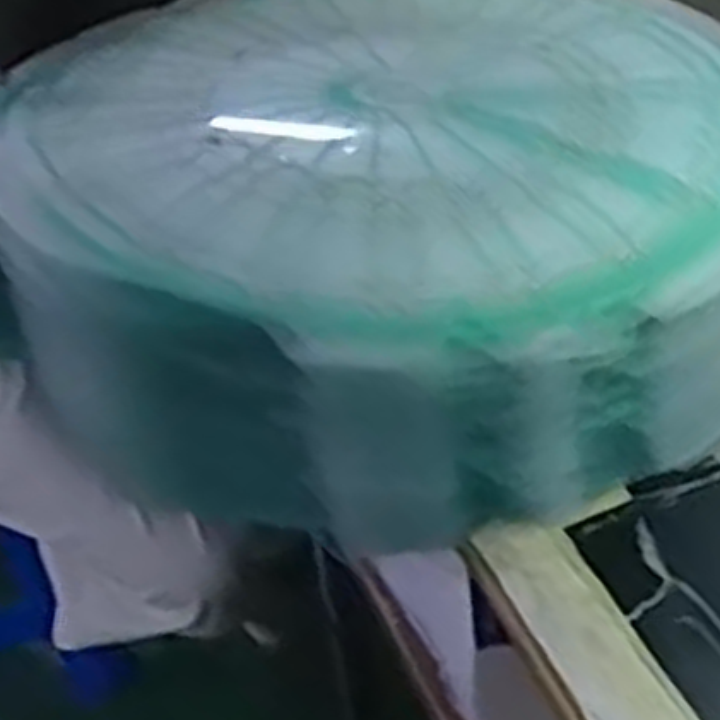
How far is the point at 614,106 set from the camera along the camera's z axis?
61.7cm

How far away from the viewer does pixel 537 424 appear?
52.7 cm

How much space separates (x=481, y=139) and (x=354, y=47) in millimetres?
133

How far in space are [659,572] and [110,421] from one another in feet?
0.82

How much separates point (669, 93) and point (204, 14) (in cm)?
26.4

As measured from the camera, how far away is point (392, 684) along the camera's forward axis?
1289mm

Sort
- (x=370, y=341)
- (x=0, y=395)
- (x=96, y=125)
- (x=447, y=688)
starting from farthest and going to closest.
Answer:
(x=0, y=395) > (x=447, y=688) > (x=96, y=125) > (x=370, y=341)

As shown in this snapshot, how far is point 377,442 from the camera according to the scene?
517mm

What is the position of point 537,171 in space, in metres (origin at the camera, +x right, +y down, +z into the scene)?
(0.077, -0.081, 0.577)

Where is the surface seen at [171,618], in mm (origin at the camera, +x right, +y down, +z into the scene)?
(-166, 230, 1240)

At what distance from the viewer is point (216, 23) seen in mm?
730

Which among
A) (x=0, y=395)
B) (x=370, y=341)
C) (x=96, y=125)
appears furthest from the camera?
(x=0, y=395)

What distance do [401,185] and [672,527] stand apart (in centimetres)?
18.0

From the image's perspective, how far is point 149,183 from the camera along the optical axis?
56.0 centimetres

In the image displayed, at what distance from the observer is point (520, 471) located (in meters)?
0.54

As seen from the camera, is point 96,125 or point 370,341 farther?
point 96,125

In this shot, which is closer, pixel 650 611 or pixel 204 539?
pixel 650 611

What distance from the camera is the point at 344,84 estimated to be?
2.113 ft

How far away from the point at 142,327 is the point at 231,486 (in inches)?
3.20

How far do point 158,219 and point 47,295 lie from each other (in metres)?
0.06

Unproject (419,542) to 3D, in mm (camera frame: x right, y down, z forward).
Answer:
(25, 75, 556)

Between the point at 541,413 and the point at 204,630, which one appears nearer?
the point at 541,413

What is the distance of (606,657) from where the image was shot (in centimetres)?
50.7
